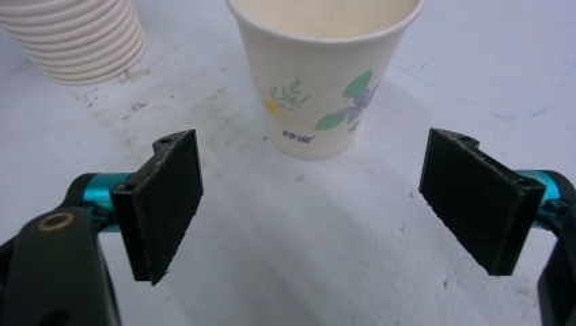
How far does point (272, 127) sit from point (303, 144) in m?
0.02

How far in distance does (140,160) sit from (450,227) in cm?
14.8

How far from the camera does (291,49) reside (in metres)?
0.09

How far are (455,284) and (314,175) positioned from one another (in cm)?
7.8

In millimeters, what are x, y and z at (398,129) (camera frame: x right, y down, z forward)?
(63, -19, 168)

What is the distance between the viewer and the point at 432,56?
0.20 m

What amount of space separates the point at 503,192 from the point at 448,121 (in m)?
0.11

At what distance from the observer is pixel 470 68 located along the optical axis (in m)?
0.20

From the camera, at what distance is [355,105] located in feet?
0.40

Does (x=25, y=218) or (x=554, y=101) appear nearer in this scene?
(x=25, y=218)

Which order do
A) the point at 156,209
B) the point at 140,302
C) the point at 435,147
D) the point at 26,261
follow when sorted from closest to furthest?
1. the point at 26,261
2. the point at 156,209
3. the point at 435,147
4. the point at 140,302

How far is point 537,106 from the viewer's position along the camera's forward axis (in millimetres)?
176

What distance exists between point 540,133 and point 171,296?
0.21 metres

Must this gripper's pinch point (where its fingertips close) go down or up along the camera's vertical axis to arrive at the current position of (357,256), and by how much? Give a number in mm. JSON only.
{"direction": "down", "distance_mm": 35}

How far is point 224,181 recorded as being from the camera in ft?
0.50

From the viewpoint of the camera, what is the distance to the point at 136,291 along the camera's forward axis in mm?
123

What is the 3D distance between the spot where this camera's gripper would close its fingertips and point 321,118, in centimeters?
2.9

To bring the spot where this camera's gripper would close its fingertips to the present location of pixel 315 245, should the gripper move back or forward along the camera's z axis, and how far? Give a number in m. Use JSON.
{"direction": "forward", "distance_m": 0.021}

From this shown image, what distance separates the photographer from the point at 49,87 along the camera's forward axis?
19.1cm

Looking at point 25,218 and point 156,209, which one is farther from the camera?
point 25,218

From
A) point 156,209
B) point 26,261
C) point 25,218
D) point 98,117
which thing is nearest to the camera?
point 26,261

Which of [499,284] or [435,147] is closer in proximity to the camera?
[435,147]

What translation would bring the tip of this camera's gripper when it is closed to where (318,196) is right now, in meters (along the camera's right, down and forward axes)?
(0.007, 0.010, 0.034)

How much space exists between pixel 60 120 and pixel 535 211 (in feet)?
0.74

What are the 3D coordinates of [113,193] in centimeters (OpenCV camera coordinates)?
(-4.0, 0.7, 6.8)

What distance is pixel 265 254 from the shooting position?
131 mm

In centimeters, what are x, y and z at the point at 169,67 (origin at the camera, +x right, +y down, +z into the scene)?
(-8.0, -6.5, 19.9)
